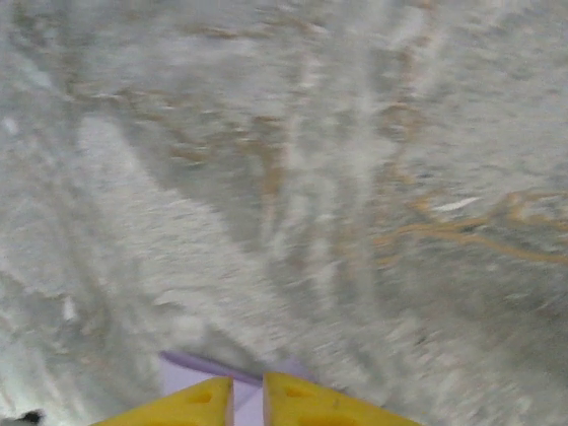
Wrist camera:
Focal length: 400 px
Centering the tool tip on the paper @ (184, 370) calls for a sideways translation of 1.2in to the left.
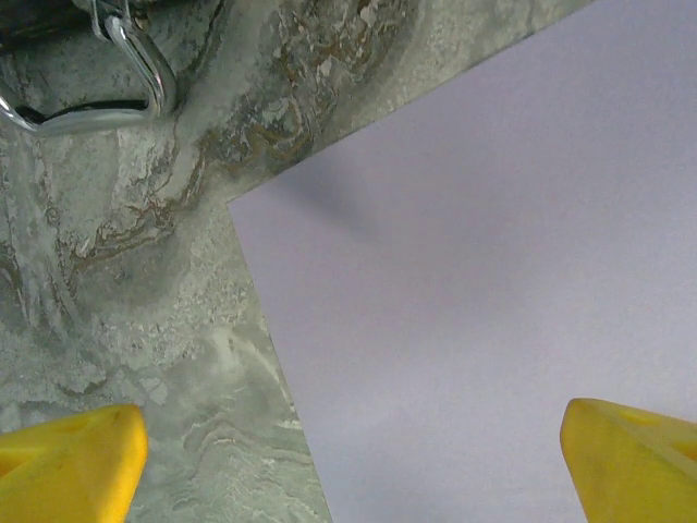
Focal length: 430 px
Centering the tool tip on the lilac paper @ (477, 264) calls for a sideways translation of 1.4in to the right.
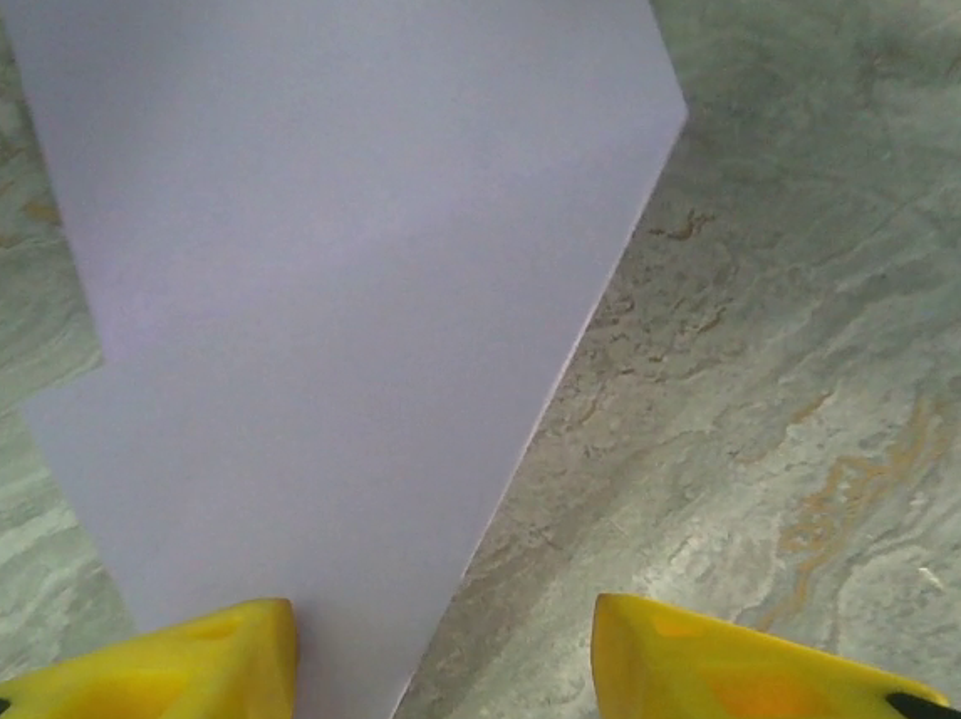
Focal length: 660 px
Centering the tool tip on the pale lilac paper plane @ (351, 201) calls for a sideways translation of 0.7in to the left.
